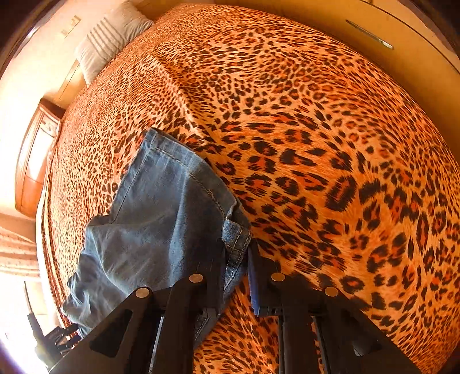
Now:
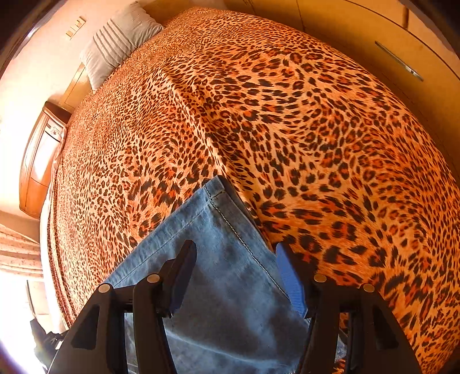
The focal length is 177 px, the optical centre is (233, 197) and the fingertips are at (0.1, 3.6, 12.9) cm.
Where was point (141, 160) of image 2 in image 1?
[128, 120]
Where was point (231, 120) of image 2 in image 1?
[202, 76]
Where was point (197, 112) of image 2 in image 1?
[175, 76]
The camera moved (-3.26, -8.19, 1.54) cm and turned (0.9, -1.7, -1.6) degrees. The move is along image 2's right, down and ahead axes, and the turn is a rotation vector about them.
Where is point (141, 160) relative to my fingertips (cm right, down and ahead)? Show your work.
In image 1: (128, 120)
Lens distortion: too large to triangulate
Depth: about 25.1 cm
Right of the camera: about -14.7 cm
Down from the camera: about -5.9 cm
Offset = (right, down, depth) - fingertips = (-14.7, -5.9, 25.1) - (0.1, 3.6, 12.9) = (-14.8, -9.5, 12.2) cm
Would the fingertips close on that exact spot? no
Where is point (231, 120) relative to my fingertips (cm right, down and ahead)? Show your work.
In image 1: (202, 76)
Lens distortion: too large to triangulate
Depth: about 20.3 cm
Right of the camera: about -0.2 cm
Down from the camera: about -9.5 cm
Offset = (right, down, depth) - fingertips = (-0.2, -9.5, 20.3) - (0.1, 3.6, 12.9) = (-0.3, -13.1, 7.4) cm
Would the fingertips close on that exact spot? no
